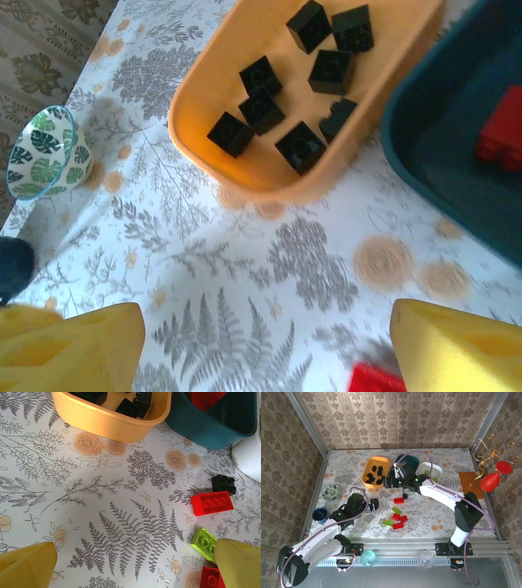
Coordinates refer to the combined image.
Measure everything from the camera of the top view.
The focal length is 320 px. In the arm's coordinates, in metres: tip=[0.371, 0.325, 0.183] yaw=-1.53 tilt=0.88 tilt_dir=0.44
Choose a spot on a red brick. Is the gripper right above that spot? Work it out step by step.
Red brick: pixel (502, 131)
Spot straight below the gripper: (360, 312)
Gap right in the image ≈ 0.105 m
Gap up in the image ≈ 0.104 m
Image right, in the arm's axes = (cos(yaw), sin(yaw)) = (cos(-1.53), sin(-1.53)) = (0.041, -0.999)
Image up, in the arm's axes = (-sin(yaw), cos(yaw)) = (0.999, 0.041)
Move = gap right × image right + gap up × image up = 0.105 × (0.041, -0.999) + 0.104 × (0.999, 0.041) = (0.108, -0.101) m
New position = tip + move = (0.371, 0.325) + (0.108, -0.101) = (0.479, 0.224) m
Length of the move = √(0.108² + (-0.101)²) = 0.148 m
Lined up (within 0.02 m)? 0.148 ≥ 0.02, so no
